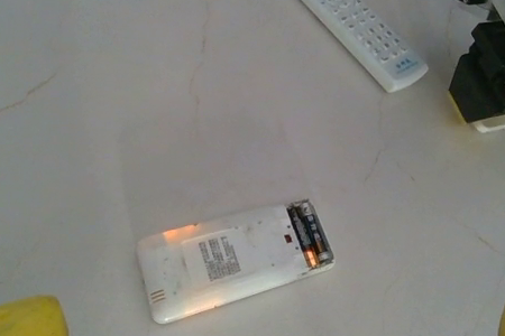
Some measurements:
Prompt: Would a gripper moving from the batteries located at x=305, y=224 to the remote control located at x=220, y=267 need to go leftward in the frame?
Response: yes

Prompt: In pixel coordinates, is x of the remote control located at x=220, y=267 minus x of the batteries located at x=305, y=224 negative or positive?
Response: negative

